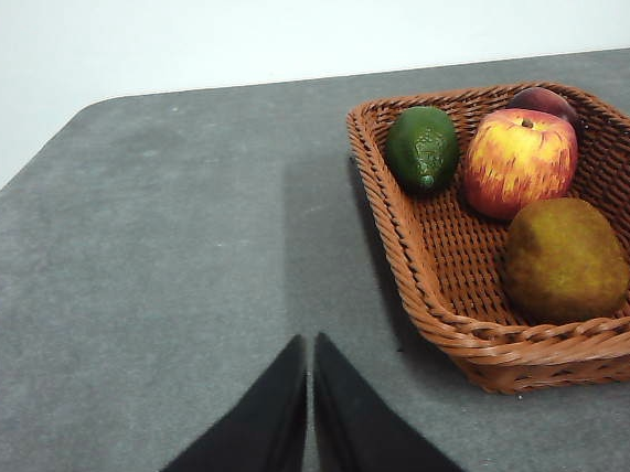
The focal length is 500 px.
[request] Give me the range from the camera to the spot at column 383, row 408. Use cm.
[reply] About 8.7 centimeters.
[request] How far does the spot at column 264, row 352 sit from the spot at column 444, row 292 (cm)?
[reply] Estimated: 11.0 centimeters.
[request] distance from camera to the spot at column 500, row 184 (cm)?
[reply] It's 31.9 centimeters away.
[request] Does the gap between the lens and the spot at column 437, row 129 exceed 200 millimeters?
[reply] yes
